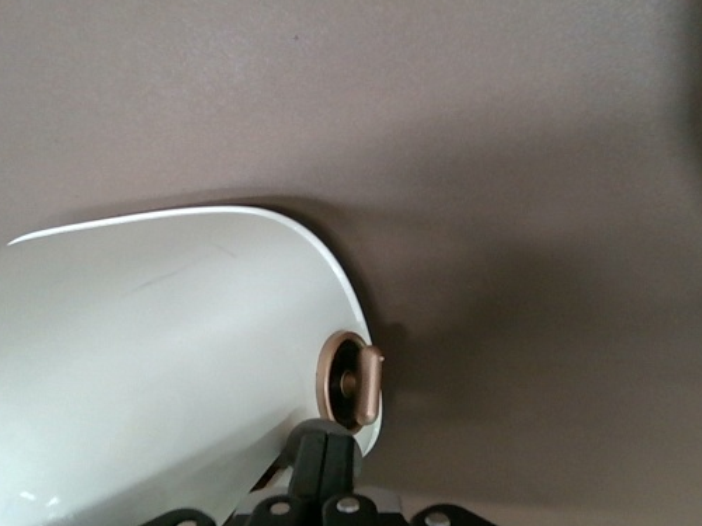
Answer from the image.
Give the pixel coordinates of a round brownish knob.
Answer: (350, 380)
depth of the point at (435, 96)
A rough figure will do.
Answer: 7 in
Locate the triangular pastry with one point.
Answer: Not in view
